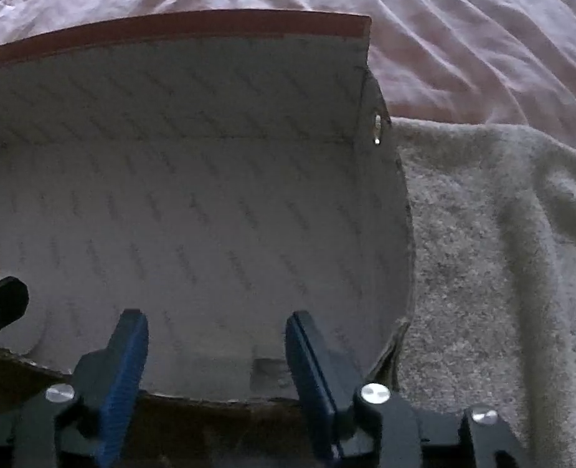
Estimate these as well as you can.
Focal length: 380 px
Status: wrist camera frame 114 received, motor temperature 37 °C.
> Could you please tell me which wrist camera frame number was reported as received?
The status message reported that wrist camera frame 114 was received.
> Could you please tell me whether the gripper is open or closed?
The gripper is open, with its two fingers apart.
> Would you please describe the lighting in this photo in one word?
Dim
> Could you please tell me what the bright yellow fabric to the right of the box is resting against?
The fabric to the right of the box is actually grey, not bright yellow, and it lies right beside the box.
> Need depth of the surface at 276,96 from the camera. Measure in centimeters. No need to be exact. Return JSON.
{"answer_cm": 21}
